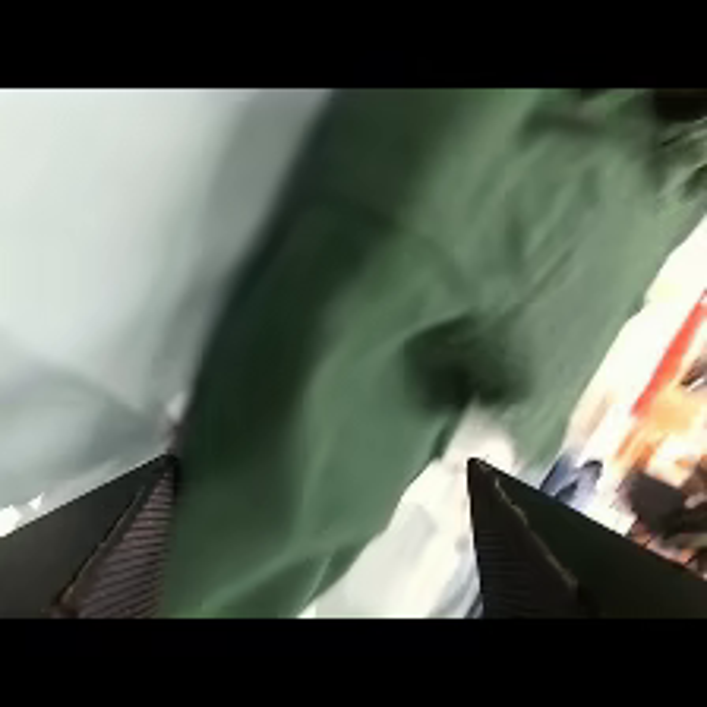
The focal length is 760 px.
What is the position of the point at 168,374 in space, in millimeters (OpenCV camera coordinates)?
(-33, 2, 156)

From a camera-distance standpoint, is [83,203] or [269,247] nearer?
[83,203]

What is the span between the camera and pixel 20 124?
10.5 cm

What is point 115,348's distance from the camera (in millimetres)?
141

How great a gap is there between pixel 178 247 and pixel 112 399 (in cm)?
3.2

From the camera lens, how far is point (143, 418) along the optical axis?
0.514 feet

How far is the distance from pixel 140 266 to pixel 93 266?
10 millimetres

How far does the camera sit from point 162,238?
13.6 cm

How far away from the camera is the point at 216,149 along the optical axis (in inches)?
5.28

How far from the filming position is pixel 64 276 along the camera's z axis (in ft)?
0.406

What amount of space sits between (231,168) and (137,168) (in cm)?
2.2

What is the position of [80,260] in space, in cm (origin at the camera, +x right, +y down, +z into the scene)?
(-4.1, -1.7, 12.5)

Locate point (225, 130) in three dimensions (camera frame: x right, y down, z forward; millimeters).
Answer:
(-18, -41, 134)

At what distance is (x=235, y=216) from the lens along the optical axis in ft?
0.487

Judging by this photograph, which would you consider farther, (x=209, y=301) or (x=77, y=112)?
(x=209, y=301)

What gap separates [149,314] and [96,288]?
15 mm

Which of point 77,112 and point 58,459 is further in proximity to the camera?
point 58,459

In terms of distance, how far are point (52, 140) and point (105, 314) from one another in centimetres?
3.5

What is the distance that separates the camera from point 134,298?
138mm

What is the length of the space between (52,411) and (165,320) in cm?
2.7

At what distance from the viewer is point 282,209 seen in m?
0.157
